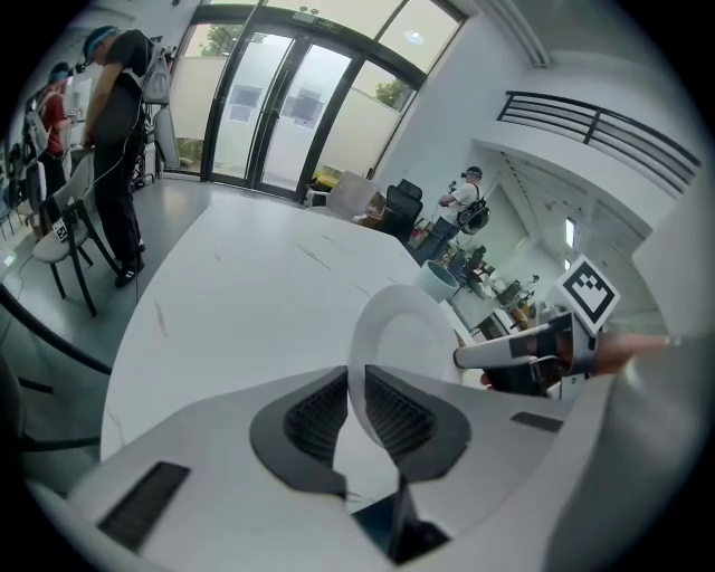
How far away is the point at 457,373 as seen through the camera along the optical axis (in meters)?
0.174

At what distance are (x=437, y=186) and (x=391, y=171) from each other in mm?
919

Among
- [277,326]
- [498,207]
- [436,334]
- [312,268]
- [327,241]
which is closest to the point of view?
[436,334]

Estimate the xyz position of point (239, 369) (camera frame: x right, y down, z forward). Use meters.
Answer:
(-0.139, 0.101, 0.166)

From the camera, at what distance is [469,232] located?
71.10 inches

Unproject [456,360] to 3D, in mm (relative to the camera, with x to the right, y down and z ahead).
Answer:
(121, 91, 176)

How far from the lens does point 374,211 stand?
2.198 meters

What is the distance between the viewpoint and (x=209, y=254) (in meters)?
0.255

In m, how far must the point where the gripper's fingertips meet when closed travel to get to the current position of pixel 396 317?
0.051

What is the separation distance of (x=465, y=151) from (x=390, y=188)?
1.900 meters

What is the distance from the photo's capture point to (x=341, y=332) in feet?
0.893

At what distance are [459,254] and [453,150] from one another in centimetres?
202.4

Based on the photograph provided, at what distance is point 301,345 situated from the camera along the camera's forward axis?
22.4 cm

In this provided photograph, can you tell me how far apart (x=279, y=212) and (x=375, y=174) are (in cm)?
255.2

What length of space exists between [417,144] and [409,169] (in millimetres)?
404

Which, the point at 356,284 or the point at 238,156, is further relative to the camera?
the point at 238,156

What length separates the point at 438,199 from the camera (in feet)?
8.988

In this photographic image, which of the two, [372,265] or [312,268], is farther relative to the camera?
[372,265]

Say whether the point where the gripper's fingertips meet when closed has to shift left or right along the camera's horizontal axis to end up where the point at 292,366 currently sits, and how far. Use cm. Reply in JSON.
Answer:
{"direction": "left", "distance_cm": 9.0}

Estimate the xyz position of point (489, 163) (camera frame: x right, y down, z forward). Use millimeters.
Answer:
(2584, -2350, 2308)

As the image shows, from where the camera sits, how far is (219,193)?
182.3cm

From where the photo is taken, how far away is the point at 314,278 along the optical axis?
337 mm

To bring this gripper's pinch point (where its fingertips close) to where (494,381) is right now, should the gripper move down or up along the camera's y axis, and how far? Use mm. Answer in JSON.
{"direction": "down", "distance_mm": 62}

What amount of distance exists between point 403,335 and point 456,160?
3477 mm

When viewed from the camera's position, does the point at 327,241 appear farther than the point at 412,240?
No

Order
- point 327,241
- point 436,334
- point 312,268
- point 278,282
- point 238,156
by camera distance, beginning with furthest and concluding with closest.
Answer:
point 238,156, point 327,241, point 312,268, point 278,282, point 436,334

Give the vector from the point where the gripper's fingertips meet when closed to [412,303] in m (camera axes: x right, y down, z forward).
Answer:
(0.045, -0.036, 0.043)
